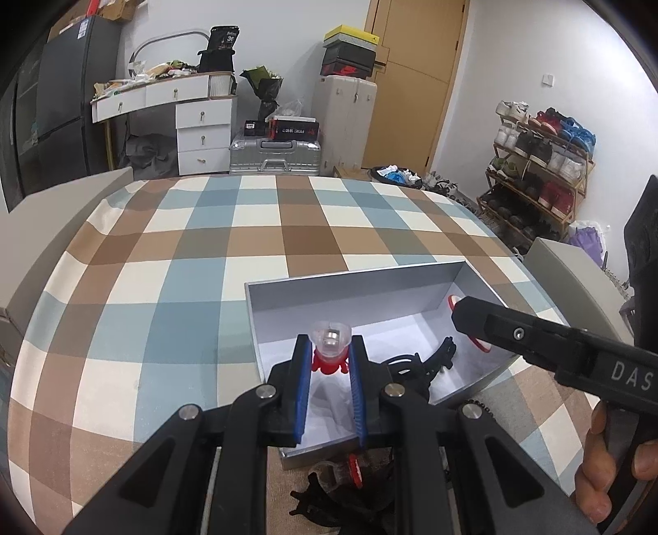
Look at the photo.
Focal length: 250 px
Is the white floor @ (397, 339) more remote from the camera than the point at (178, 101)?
no
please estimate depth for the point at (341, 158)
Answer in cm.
143.0
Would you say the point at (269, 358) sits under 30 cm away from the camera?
yes
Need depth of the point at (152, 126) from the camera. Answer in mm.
1253
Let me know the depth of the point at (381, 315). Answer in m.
0.208
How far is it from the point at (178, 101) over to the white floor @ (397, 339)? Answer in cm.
155.4
